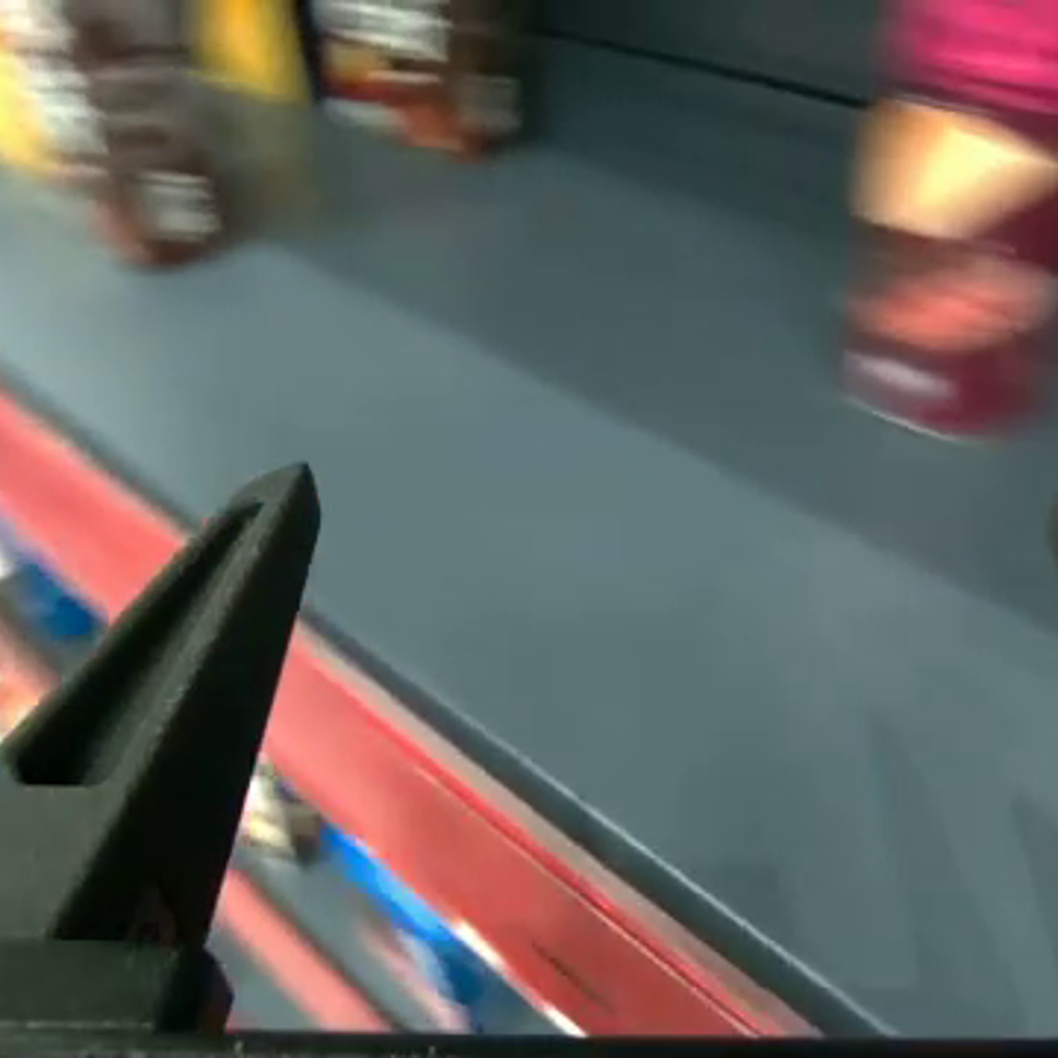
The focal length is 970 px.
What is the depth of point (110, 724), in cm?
8.4
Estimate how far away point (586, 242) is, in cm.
42.7
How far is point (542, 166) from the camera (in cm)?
48.5
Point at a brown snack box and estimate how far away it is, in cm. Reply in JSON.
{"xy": [421, 57], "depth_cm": 46.1}
